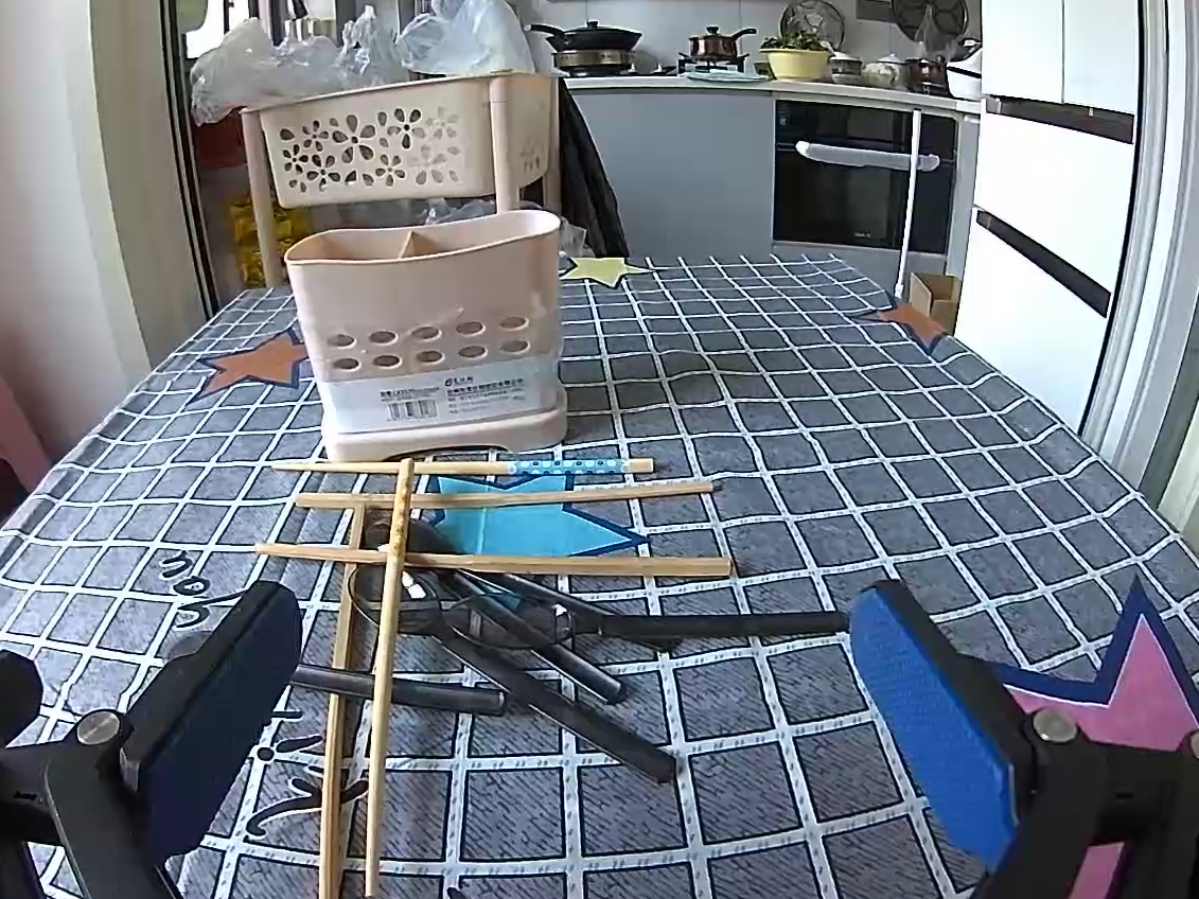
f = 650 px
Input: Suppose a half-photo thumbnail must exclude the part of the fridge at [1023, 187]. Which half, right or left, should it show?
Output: left
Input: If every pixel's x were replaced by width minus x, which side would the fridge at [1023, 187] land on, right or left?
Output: left
